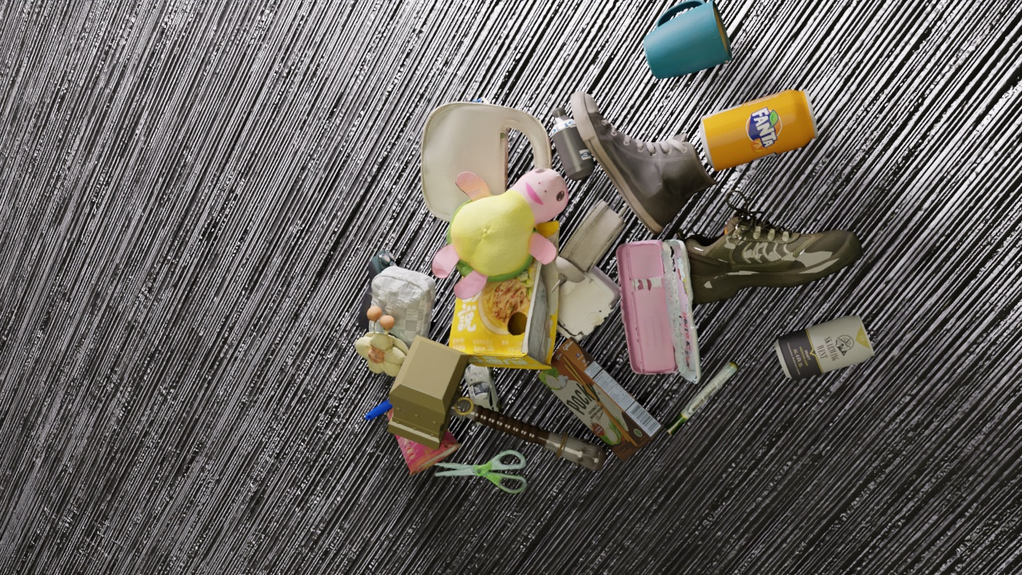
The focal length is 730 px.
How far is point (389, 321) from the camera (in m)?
1.14
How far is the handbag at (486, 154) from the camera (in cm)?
114.1
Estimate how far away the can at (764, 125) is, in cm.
99.2
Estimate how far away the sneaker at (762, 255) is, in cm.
99.6
